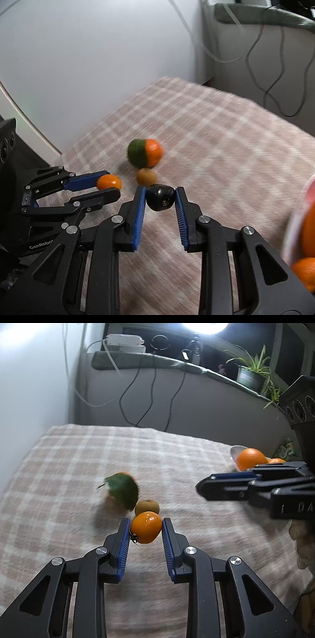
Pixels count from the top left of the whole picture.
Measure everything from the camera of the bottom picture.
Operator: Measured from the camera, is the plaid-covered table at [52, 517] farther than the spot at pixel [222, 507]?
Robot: Nope.
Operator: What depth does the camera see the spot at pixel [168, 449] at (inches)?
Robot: 11.3
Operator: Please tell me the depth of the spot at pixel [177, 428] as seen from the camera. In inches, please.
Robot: 24.9
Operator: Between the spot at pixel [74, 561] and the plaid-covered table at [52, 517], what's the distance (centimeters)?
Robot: 10.4
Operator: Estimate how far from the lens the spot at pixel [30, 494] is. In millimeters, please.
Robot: 146
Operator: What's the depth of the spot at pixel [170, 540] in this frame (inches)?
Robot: 3.5
